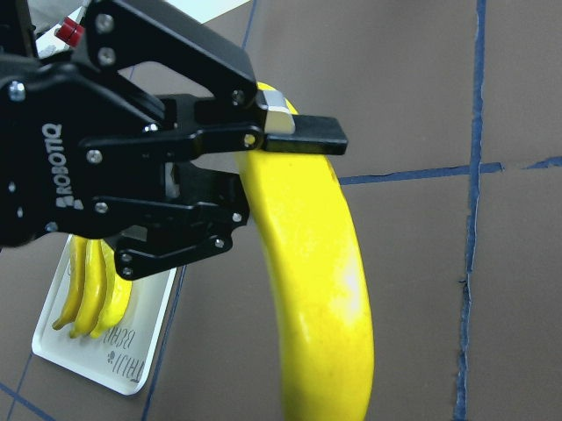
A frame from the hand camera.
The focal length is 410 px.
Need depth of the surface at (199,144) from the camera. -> 15.7 centimetres
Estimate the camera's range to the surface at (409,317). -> 38.2 centimetres
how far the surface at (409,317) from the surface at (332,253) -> 26.4 centimetres
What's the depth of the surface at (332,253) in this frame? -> 15.4 centimetres
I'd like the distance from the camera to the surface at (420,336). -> 37.1 centimetres
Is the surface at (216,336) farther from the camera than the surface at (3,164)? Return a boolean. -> True
